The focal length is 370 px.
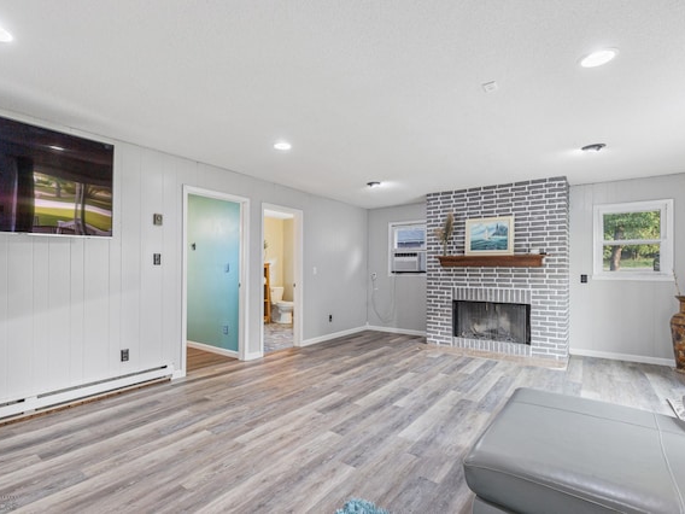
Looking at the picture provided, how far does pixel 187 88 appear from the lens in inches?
98.1

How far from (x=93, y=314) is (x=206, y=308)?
2072 millimetres

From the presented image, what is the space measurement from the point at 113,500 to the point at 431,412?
2.28 meters

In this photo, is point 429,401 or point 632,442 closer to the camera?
point 632,442

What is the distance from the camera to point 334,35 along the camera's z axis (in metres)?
1.93

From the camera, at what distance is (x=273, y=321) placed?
817cm

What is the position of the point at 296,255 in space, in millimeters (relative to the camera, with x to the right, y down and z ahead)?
(-725, -28, 5644)

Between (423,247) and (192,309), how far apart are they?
13.3 feet

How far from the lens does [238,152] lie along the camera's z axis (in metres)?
3.84

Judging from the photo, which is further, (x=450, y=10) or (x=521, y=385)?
(x=521, y=385)

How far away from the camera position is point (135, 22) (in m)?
1.80

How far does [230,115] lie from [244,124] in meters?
0.19

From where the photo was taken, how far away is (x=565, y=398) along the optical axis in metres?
2.15

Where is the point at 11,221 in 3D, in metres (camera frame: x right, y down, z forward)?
(-2.45, -0.26, 2.63)

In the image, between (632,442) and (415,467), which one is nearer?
(632,442)

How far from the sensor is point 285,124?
10.2 feet

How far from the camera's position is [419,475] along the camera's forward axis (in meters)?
2.15

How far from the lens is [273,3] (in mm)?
1681

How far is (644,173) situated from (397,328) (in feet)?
13.9

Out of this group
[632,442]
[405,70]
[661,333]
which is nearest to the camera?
[632,442]

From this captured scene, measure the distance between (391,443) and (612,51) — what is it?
271 centimetres

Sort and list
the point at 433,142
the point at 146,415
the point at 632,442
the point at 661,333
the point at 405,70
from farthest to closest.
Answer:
the point at 661,333
the point at 433,142
the point at 146,415
the point at 405,70
the point at 632,442

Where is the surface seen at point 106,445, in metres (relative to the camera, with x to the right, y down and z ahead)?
(-1.58, 1.27, 2.41)
